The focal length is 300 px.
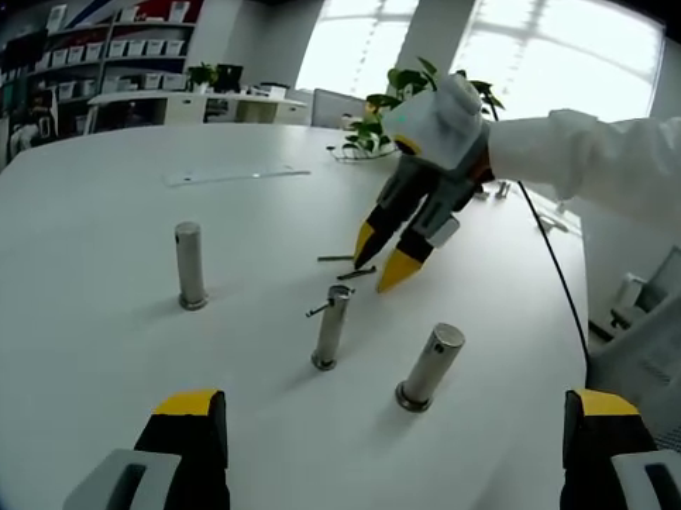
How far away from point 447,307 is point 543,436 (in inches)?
6.39

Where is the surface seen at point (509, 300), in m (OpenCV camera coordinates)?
(0.212, 0.058, 0.331)

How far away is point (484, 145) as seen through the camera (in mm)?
228

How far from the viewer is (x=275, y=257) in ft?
0.990

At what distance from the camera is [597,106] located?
1.430 meters

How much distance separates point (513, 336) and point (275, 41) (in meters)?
5.391

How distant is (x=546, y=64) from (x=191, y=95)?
3.124 m

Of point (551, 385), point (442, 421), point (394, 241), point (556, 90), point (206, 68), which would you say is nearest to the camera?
point (442, 421)

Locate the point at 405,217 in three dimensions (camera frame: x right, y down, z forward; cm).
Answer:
(6.4, -3.7, 29.0)

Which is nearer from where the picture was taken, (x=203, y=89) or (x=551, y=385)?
(x=551, y=385)

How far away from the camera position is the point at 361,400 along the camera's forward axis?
0.178m

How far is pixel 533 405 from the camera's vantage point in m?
0.188

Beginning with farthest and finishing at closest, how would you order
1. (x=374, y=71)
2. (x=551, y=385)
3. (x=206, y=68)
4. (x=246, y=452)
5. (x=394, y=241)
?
(x=374, y=71)
(x=206, y=68)
(x=394, y=241)
(x=551, y=385)
(x=246, y=452)

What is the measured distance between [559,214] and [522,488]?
141.7cm

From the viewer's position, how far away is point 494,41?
73.81 inches

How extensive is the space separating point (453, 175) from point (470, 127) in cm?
4.7

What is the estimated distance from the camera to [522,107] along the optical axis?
6.200 feet

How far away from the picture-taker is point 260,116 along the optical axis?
3205 mm

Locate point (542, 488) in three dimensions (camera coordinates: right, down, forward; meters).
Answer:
(0.128, 0.160, 0.119)

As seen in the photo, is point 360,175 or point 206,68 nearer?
point 360,175

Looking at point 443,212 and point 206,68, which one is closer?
point 443,212

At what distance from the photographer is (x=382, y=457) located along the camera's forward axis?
0.471ft

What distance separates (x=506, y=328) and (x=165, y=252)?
36.3cm
